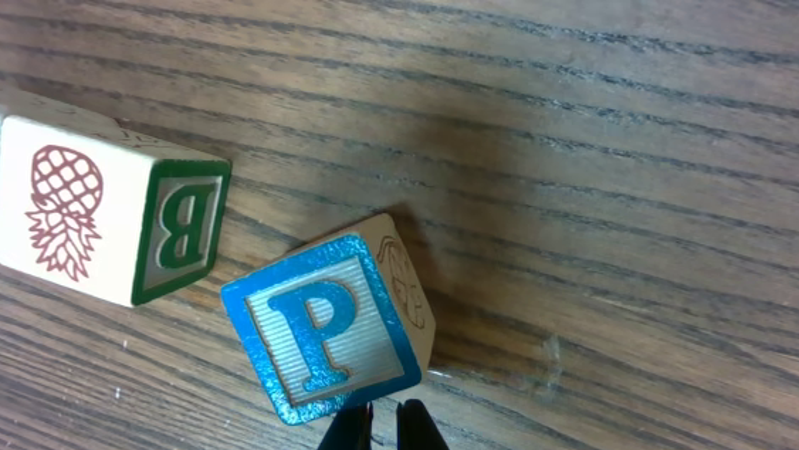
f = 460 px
**Question:** How far do the fingertips need to slide left or right to match up with the blue-faced cube near (328, 311) (meters)? Just the number. Positive means right.
**Answer:** -0.012

**Question:** Before grasping the wooden cube near (111, 196), should you move the gripper right?
**Answer:** No

**Question:** How far to go forward till I'm level with the wooden cube near (111, 196) (meters)? Just the number.
**Answer:** 0.008

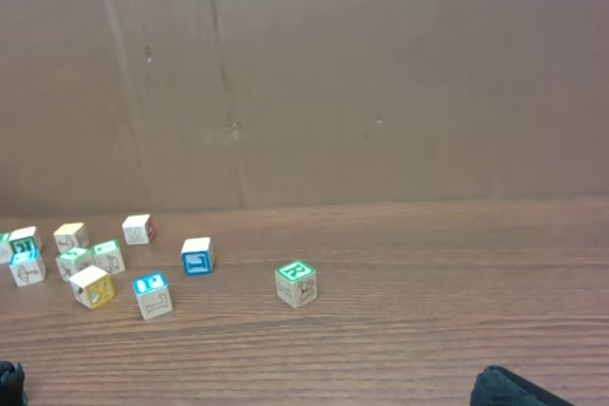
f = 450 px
**Question:** How far do the fingertips need to slide left or right to match up with the green-faced cube near (296, 275) (meters)? Just the number. Count right as positive.
**Answer:** 0.032

**Question:** Before grasping the blue-faced cube near (150, 285), should you move the gripper right?
**Answer:** No

**Question:** How far to go forward till I'm level with the blue-faced cube near (150, 285) (meters)? Just the number.
**Answer:** 0.297

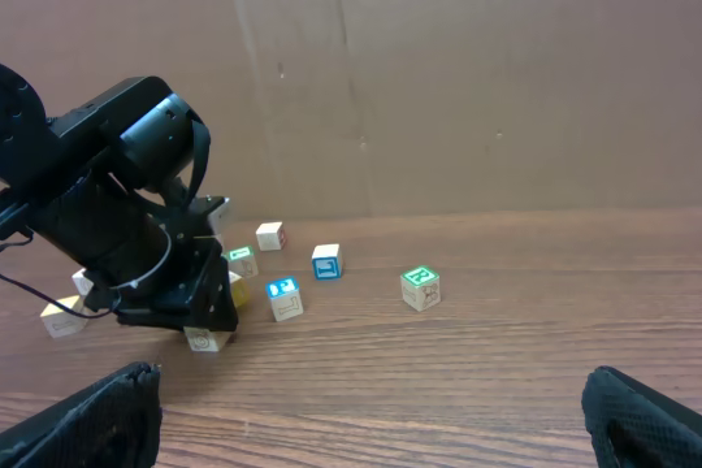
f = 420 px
**Question:** How far do the fingertips need to slide left or right to match up with the blue-faced cube near (328, 261) (meters)? Just the number. Count right as positive.
**Answer:** -0.067

**Question:** Before grasping the green-faced cube near (420, 280), should you move the gripper right?
**Answer:** Yes

**Question:** How far to go forward till I'm level with the blue-faced cube near (328, 261) (meters)? Just the number.
**Answer:** 0.358

